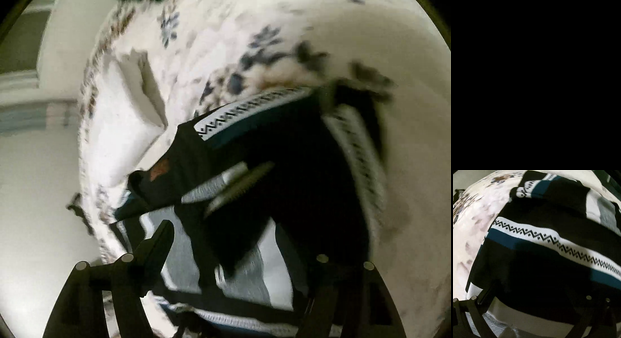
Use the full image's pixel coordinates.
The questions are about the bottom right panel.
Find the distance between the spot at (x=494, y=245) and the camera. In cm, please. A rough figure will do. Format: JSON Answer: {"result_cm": 11}
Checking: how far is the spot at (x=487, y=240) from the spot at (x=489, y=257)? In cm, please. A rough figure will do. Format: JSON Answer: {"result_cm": 3}
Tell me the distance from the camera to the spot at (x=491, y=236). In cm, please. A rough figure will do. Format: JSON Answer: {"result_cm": 11}
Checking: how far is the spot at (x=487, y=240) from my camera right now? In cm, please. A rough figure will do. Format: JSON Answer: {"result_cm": 11}
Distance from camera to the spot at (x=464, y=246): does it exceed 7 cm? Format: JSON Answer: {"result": true}
